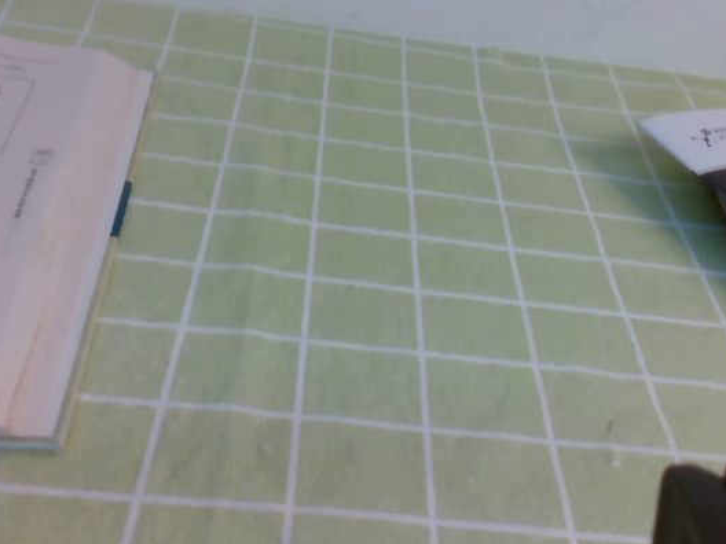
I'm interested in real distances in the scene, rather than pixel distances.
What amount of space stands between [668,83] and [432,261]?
0.979 feet

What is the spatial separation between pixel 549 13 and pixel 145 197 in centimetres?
32.1

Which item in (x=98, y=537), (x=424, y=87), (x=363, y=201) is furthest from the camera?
(x=424, y=87)

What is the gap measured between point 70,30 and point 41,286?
0.238 m

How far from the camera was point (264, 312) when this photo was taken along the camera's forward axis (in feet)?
1.176

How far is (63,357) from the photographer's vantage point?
31.5 centimetres

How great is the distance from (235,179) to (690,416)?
244mm

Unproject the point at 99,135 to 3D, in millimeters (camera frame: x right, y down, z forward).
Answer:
(-128, -67, 417)

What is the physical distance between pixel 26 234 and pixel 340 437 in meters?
0.154

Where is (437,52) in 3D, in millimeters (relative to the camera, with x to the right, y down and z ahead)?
(51, -149, 574)

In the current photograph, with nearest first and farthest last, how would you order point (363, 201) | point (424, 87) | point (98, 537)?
point (98, 537) < point (363, 201) < point (424, 87)

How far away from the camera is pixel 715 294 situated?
42.2cm

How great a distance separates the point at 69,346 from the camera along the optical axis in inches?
12.57

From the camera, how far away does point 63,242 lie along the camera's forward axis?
1.168 ft

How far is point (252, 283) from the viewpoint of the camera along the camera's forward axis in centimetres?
37.1

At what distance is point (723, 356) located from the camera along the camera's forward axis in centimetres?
38.7

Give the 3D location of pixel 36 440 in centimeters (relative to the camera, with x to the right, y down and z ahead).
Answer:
(-11.1, 5.8, 28.8)

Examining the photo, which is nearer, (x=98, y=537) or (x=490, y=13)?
(x=98, y=537)

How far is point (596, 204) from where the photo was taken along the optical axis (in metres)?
0.467

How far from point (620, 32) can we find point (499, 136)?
0.154m

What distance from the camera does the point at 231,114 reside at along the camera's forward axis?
18.66 inches

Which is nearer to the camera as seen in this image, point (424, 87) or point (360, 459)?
point (360, 459)

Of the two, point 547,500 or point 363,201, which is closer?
point 547,500
